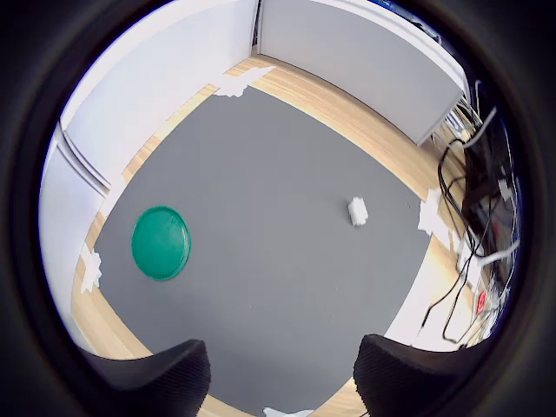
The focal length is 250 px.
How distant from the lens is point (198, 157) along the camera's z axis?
11.48 inches

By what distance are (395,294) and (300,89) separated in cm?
33.1

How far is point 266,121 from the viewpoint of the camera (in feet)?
1.033

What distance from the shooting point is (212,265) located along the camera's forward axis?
0.842 ft

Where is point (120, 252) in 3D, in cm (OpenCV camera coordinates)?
(-21.2, 4.9, 24.6)

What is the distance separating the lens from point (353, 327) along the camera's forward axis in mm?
248

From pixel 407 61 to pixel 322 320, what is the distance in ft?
1.157

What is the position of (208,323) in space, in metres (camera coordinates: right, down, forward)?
(-0.081, 0.120, 0.237)

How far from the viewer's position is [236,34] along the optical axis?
0.875ft

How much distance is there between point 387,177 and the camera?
1.011ft

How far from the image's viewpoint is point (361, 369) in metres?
0.070

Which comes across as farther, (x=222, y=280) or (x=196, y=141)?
(x=196, y=141)

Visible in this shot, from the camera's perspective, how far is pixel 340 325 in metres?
0.248

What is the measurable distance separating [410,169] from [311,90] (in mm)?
199

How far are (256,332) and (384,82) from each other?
375mm

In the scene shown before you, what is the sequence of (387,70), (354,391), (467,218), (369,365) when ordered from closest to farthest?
(369,365) < (354,391) < (387,70) < (467,218)

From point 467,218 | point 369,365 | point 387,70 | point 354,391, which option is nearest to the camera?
point 369,365

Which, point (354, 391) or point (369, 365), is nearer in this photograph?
point (369, 365)

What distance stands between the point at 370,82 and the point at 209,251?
0.327m

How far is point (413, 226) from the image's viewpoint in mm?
291

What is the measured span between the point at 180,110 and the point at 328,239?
0.284 meters

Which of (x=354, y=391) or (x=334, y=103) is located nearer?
(x=354, y=391)

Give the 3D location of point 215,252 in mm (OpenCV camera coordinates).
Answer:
(-72, 40, 261)
